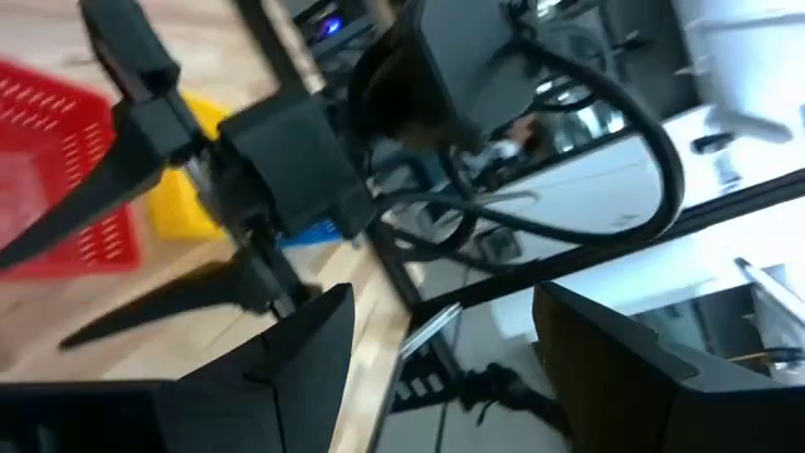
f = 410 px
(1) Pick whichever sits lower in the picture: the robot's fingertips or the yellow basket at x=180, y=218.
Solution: The robot's fingertips.
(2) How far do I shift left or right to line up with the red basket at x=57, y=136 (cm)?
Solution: Left: 30.3 centimetres.
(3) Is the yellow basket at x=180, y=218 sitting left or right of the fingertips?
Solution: Left.
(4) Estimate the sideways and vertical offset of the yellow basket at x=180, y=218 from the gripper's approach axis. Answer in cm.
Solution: Left: 22.8 centimetres; down: 6.6 centimetres.
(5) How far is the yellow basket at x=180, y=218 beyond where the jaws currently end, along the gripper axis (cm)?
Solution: 27.2 centimetres.
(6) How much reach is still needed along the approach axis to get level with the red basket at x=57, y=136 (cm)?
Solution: 24.6 centimetres.
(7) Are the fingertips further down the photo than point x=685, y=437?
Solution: No.
